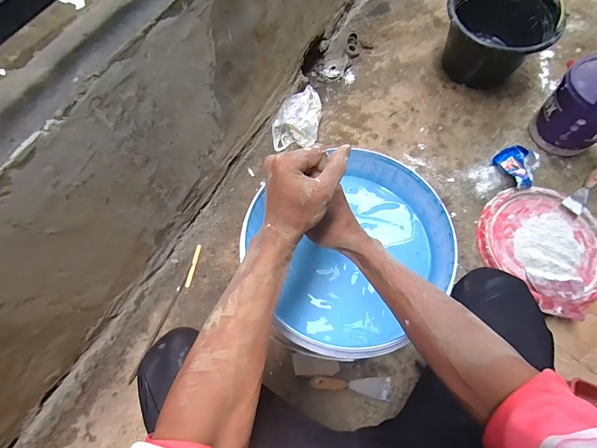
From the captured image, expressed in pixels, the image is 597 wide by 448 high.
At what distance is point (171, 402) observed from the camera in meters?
0.287

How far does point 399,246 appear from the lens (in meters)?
0.555

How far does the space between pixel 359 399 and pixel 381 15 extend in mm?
1203

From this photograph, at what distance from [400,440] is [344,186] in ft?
1.299

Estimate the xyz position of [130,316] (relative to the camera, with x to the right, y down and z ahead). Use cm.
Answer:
(-40.6, 22.5, 81.2)

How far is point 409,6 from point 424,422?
1.275 metres

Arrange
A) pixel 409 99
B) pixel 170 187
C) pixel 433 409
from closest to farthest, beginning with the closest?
pixel 433 409 < pixel 170 187 < pixel 409 99

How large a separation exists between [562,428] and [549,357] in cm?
29.9

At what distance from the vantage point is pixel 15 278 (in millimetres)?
511

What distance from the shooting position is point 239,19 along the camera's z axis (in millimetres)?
684

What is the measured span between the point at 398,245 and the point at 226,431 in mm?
379

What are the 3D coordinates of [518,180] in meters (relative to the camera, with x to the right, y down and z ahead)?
(0.572, -0.113, 0.872)

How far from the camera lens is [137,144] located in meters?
0.598

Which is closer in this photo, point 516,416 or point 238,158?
point 516,416

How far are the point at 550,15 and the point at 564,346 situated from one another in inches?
33.73

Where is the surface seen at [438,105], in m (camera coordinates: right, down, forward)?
(0.425, -0.360, 1.018)

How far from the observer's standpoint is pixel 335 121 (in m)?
1.006

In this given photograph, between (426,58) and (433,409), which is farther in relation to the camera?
(426,58)

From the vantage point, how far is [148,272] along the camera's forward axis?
81.7cm

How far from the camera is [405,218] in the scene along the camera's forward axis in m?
0.554

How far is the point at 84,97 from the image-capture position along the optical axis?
1.565 feet

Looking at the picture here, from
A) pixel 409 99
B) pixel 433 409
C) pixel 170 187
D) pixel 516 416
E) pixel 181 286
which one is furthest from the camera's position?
pixel 409 99

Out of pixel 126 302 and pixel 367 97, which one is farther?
pixel 367 97
